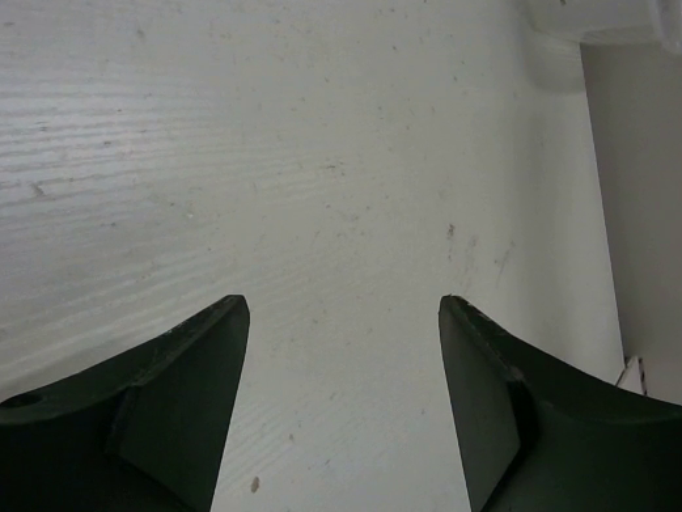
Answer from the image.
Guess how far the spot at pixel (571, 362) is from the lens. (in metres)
0.502 m

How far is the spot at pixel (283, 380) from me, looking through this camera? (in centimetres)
22.2 cm

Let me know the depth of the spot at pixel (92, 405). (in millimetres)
72 mm

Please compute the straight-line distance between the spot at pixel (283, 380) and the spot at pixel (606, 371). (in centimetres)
51.1 cm

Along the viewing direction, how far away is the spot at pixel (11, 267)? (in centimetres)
14.8 cm

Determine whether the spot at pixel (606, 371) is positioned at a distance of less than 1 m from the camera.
Yep

